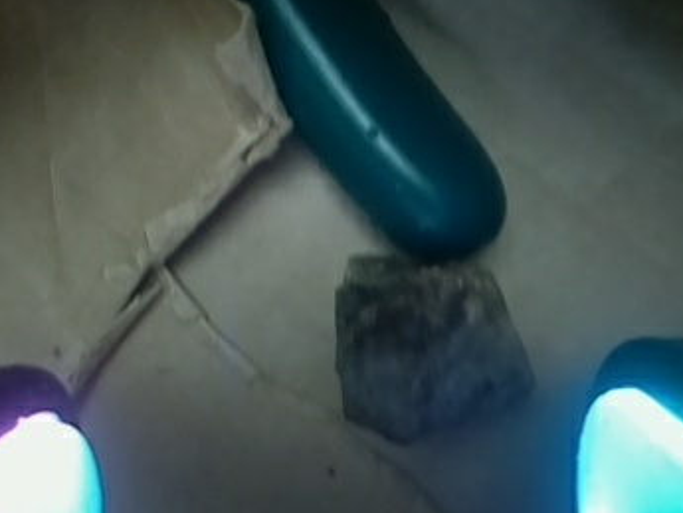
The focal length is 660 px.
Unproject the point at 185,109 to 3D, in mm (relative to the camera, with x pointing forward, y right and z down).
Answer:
(117, -29, -27)

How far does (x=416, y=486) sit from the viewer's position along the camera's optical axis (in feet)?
0.40

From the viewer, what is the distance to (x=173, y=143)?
0.12m

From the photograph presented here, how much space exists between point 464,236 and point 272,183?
0.04 metres

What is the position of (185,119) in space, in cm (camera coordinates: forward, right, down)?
(11.8, -2.9, -2.5)

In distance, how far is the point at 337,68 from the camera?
0.10 m

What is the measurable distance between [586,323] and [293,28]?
2.85 inches

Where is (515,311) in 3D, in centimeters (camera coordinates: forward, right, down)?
(12.0, 3.1, 1.0)

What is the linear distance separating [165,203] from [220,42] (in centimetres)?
3.1

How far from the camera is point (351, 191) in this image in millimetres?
111

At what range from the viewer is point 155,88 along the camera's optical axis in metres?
0.12

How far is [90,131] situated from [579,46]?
0.302 feet

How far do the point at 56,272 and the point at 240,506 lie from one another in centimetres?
5.7

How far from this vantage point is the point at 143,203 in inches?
4.77

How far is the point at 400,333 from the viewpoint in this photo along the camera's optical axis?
0.10 meters

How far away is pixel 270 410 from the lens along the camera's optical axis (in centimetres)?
12.5

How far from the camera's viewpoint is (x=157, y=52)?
117 millimetres
